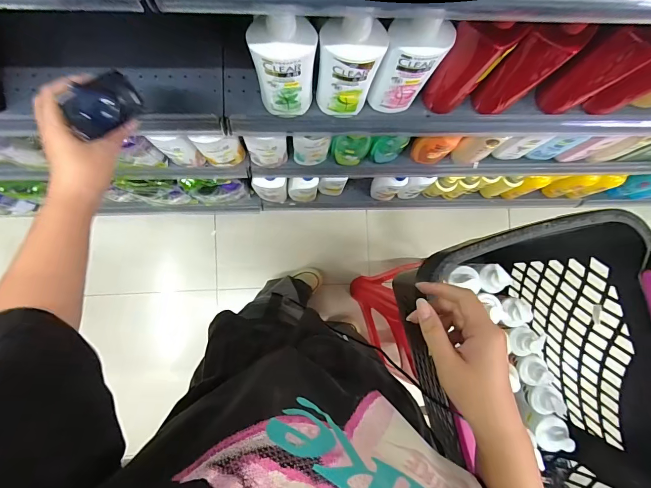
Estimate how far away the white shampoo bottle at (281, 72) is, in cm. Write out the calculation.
Edges: (281, 14), (281, 116)
True size: about 15.0 cm
Size in pixels = 116 - 14 = 102 px
Focal length: about 360 px
Depth = focal length * true size / size in pixels = 360 * 15.0 / 102 = 52.9 cm
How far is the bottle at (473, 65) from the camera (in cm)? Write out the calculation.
Edges: (512, 22), (429, 110)
True size: about 18.7 cm
Size in pixels = sqrt((512 - 429)^2 + (110 - 22)^2) = 121 px
Depth = focal length * true size / size in pixels = 360 * 18.7 / 121 = 55.6 cm
